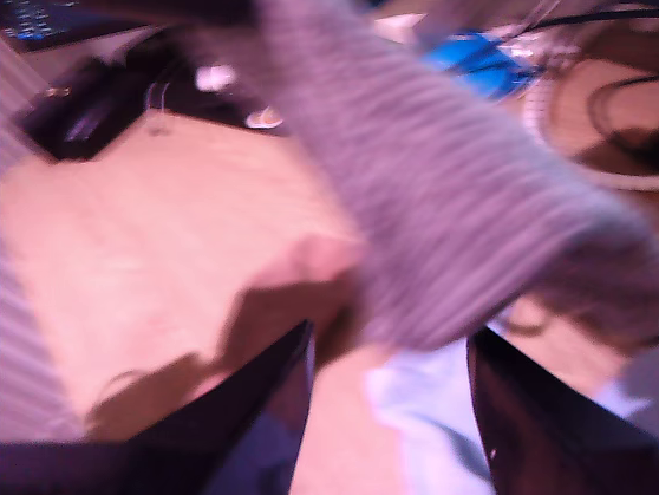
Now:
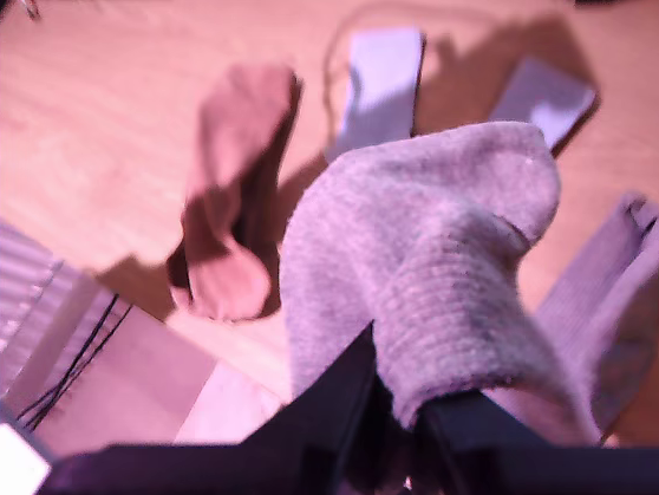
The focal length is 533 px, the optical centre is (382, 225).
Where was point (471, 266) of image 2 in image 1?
moved
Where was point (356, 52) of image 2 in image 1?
hidden
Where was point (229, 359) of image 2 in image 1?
out of view
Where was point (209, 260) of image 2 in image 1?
hidden
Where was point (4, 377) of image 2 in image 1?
hidden
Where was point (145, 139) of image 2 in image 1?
[198, 290]
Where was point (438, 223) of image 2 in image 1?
moved
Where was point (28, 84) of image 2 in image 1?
[124, 198]
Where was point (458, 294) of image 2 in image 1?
moved
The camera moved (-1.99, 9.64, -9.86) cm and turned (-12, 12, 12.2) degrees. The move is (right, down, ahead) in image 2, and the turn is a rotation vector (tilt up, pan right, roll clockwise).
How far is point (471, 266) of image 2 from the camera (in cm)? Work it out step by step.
In image 1: it moved, so can't triangulate
Estimated depth ≈ 10.8 cm
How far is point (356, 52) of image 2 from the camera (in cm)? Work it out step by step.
In image 1: hidden, so can't triangulate
Estimated depth ≈ 51.4 cm
